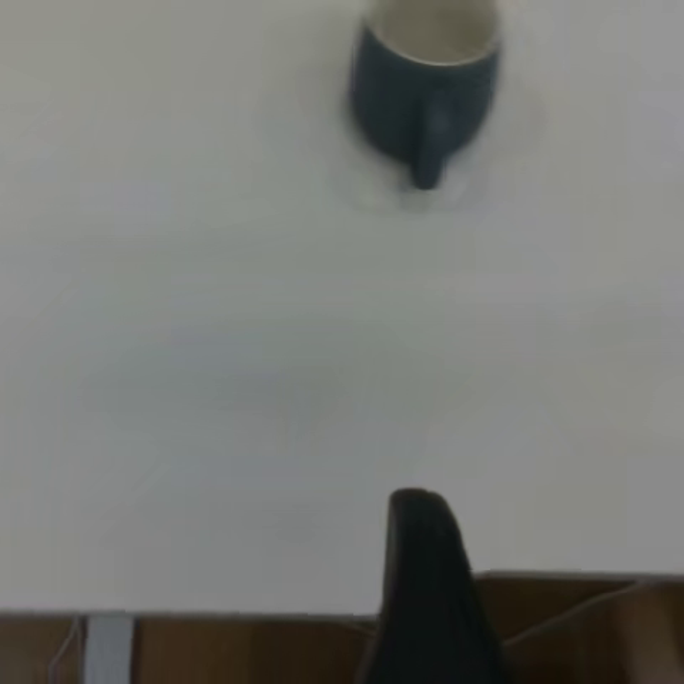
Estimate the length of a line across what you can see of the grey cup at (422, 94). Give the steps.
True size ~ 9.1 cm
Opposite edges: (348, 94), (493, 94)
Apparent size = 493 - 348 = 145 px
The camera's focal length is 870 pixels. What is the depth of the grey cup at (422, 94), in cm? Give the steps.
Distance from the camera = focal length * true size / apparent size = 870 * 9.1 / 145 = 54.6 cm
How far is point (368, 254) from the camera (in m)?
0.549
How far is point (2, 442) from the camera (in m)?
0.495
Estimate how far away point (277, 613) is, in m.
0.458
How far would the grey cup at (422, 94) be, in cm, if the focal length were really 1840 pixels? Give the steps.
Distance from the camera = focal length * true size / apparent size = 1840 * 9.1 / 145 = 115.5 cm
